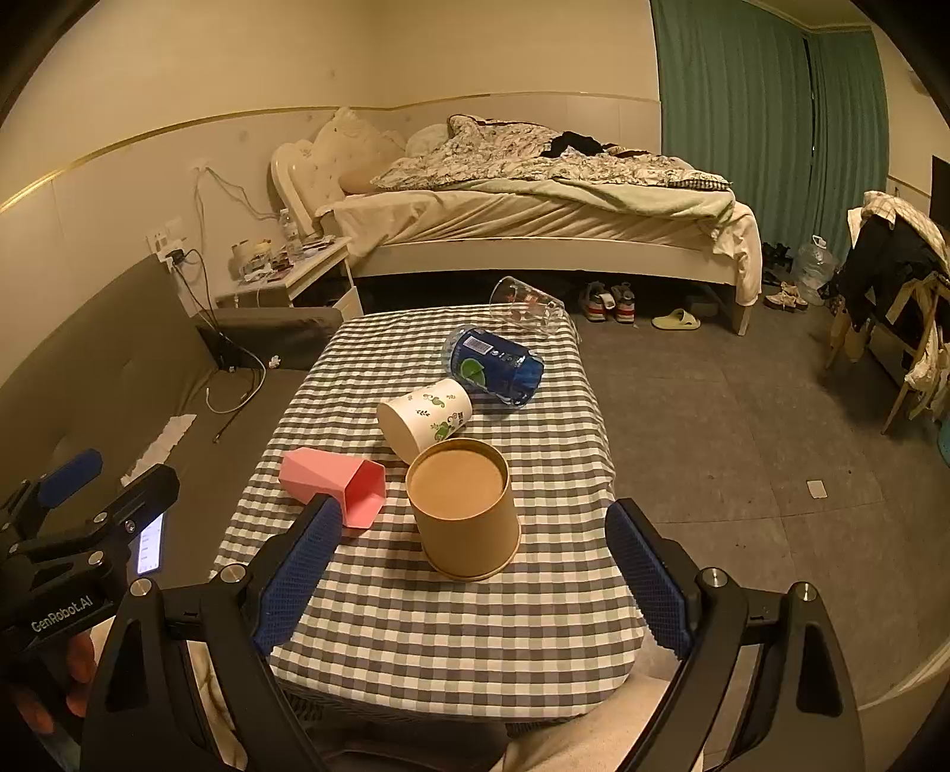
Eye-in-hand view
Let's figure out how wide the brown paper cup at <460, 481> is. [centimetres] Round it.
7 cm
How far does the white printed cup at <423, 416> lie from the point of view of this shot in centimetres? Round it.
34 cm
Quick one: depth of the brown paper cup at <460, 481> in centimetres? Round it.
26 cm
